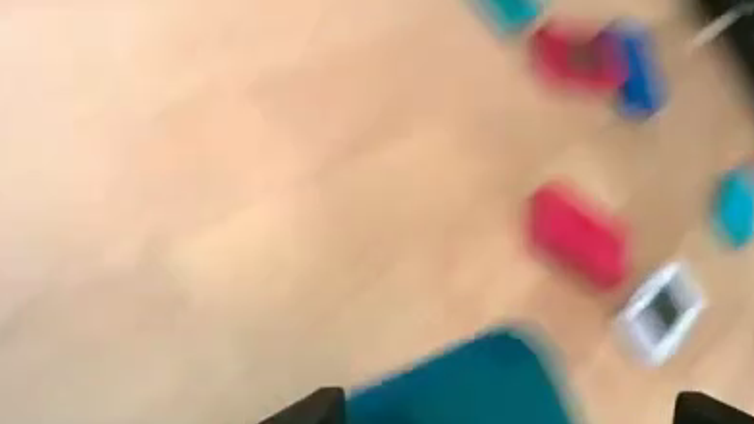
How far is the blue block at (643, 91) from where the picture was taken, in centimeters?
I'd say 42.9 cm.
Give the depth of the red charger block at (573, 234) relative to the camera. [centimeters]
The camera is 32.8 cm from the red charger block at (573, 234).
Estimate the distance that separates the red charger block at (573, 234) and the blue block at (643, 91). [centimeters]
They're about 16.5 cm apart.
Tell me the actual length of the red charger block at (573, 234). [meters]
Around 0.064 m, longest side.
